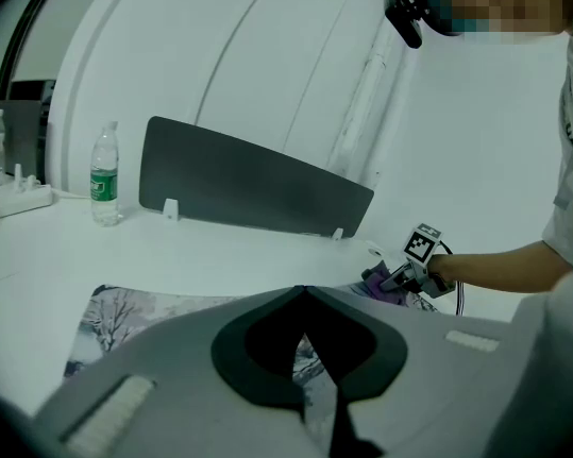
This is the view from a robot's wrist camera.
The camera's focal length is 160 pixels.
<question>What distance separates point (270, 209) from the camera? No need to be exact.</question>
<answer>approximately 0.50 meters</answer>
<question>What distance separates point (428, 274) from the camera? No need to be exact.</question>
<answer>approximately 0.27 meters</answer>
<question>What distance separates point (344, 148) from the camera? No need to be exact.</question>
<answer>approximately 0.52 meters</answer>
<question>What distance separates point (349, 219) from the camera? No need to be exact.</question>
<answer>approximately 0.64 meters</answer>
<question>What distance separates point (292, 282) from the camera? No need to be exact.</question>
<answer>approximately 0.36 meters</answer>
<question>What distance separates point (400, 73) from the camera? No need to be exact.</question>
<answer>approximately 0.45 meters</answer>
